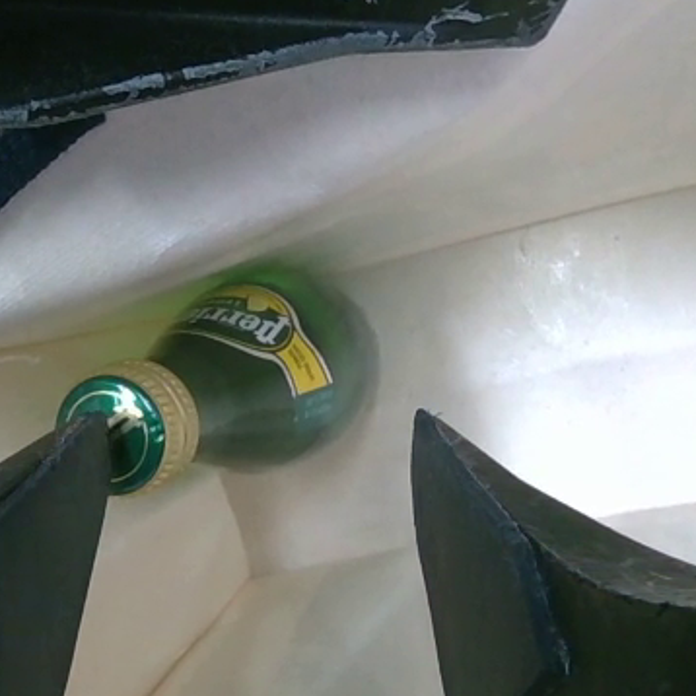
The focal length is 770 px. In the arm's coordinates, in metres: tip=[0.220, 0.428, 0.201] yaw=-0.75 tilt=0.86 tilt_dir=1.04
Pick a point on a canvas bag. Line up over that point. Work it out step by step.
Canvas bag: pixel (658, 362)
Spot straight below the gripper: (343, 380)
Gap right in the picture ≈ 0.109 m
Gap up in the picture ≈ 0.000 m
Picture right, in the arm's axes = (cos(yaw), sin(yaw)) = (cos(-0.75), sin(-0.75)) = (0.732, -0.682)
Picture up, in the arm's axes = (-sin(yaw), cos(yaw)) = (0.682, 0.732)
Move = gap right × picture right + gap up × picture up = 0.109 × (0.732, -0.682) + 0.000 × (0.682, 0.732) = (0.080, -0.074) m
New position = tip + move = (0.220, 0.428) + (0.080, -0.074) = (0.300, 0.354) m
Length of the move = √(0.080² + (-0.074)²) = 0.109 m
Lined up before the move (within 0.02 m)? 0.109 ≥ 0.02, so no
